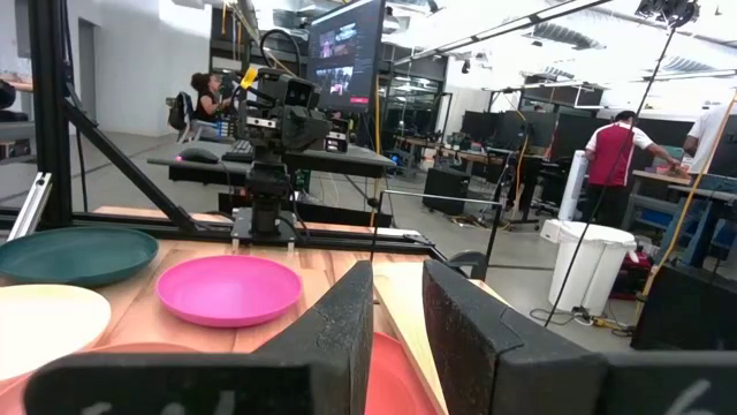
Operator: At what distance from the camera does pixel (644, 276) appear? A rough figure will do. Tell me briefly.
Robot: Close to 2.6 m.
Operator: I'm trying to tell which is farther from the camera, pixel (734, 73) or pixel (355, 283). Answer in a sentence.
Robot: My answer is pixel (734, 73).
Operator: Find the distance between pixel (137, 30) and the camera. A rough figure will do. Answer in a sentence.
Robot: The camera is 4.7 m from pixel (137, 30).
Operator: From where this photo was taken, how far away is pixel (486, 218)? A rough figure will do. Tell me briefly.
Robot: Close to 4.0 m.
Operator: Is distance camera to pixel (65, 225) smaller than 0.9 m? (yes/no)
Robot: yes
